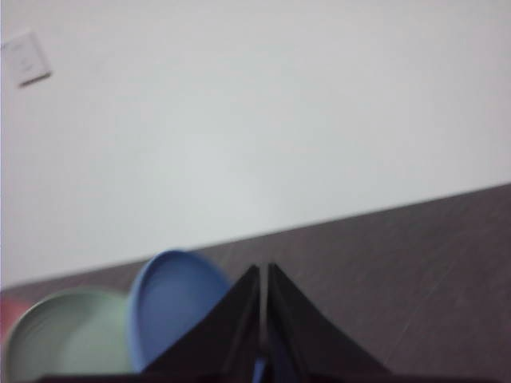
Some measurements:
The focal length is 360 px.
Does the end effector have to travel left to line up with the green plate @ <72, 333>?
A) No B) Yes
B
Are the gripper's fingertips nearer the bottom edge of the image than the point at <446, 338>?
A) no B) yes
A
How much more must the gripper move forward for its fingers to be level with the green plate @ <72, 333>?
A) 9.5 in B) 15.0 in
A
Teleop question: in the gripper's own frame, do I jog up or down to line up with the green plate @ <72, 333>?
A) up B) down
B
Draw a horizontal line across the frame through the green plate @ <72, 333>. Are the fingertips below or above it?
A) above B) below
A
